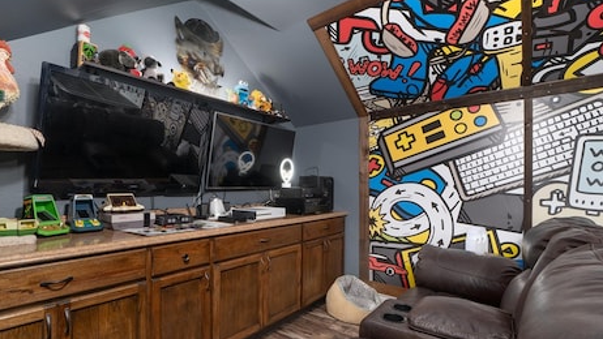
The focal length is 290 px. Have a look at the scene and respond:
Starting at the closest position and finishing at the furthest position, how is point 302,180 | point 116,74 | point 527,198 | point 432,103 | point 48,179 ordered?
point 48,179, point 116,74, point 527,198, point 432,103, point 302,180

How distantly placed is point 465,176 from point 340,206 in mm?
1254

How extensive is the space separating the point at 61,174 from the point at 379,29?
2.34 meters

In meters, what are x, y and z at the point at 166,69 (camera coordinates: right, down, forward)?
(-1.08, -0.79, 2.32)

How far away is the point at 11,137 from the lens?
1.28 metres

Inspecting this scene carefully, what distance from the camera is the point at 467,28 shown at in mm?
2133

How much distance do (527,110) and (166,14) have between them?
2905mm

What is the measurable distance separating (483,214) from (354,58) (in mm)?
1719

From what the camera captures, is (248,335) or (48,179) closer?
(48,179)

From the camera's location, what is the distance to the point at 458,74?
243cm

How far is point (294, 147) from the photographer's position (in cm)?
356

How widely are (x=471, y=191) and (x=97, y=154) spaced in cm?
281

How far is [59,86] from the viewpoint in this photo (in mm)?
1531

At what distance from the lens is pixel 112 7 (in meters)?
1.90

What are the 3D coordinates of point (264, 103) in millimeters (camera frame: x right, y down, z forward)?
(-389, -659, 2980)

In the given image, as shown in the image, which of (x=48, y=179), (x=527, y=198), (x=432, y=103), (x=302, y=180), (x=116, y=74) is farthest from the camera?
(x=302, y=180)

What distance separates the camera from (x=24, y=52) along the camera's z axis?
1.63 meters

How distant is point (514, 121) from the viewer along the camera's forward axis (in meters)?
2.35

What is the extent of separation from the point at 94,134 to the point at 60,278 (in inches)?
33.7

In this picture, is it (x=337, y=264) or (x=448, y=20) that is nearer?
(x=448, y=20)

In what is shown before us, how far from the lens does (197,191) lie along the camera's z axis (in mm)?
2426

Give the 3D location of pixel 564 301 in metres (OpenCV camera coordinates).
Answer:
(0.51, 0.26, 0.57)

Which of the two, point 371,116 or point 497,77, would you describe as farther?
point 371,116
